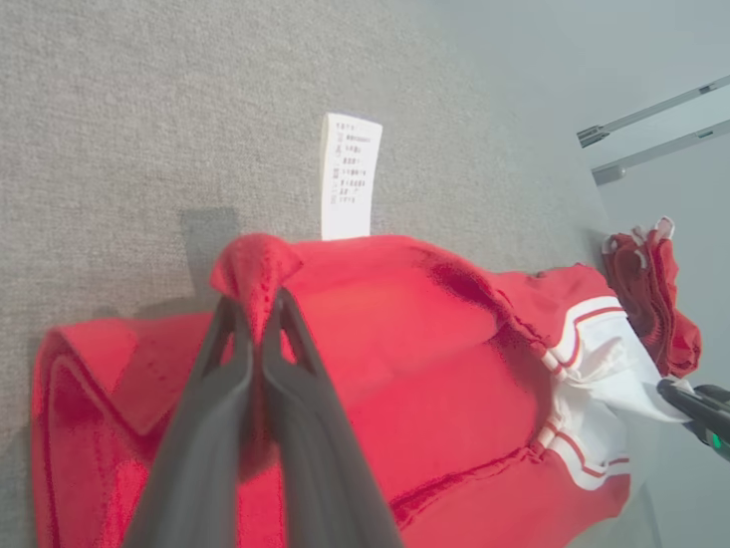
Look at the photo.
In this image, the depth of the surface at x=73, y=188 is roughly 136 mm.
The Euclidean distance from the surface at x=178, y=186 to the surface at x=73, y=188 measures 40 mm.
distance from the surface at x=643, y=144 to the surface at x=142, y=123 is roughly 1253 mm
The surface at x=208, y=3 is more remote from the camera than the surface at x=188, y=147 by 34 mm.
In camera coordinates, the surface at x=643, y=144 has a depth of 1186 mm.
The vector from the surface at x=208, y=3 to the surface at x=446, y=411 has a length of 233 mm.
The image puts the surface at x=178, y=186 at a depth of 169 mm.
The distance between the camera and the surface at x=446, y=411 comes out to 268 mm.
